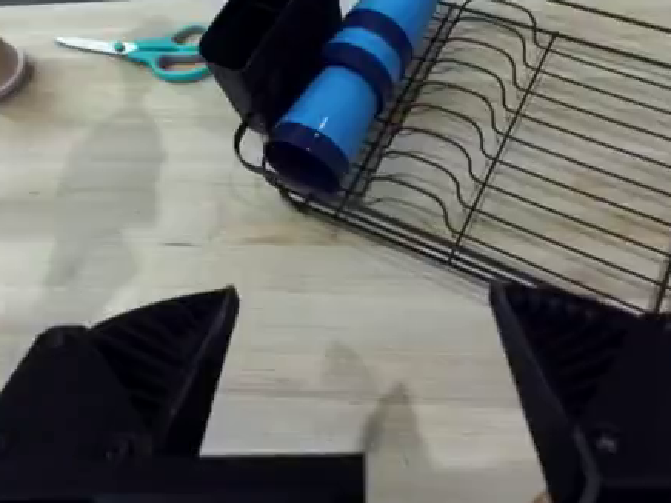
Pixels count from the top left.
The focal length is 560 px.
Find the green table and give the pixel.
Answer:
I can't tell, because I don't see any green table.
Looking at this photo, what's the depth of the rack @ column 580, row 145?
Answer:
51.3 centimetres
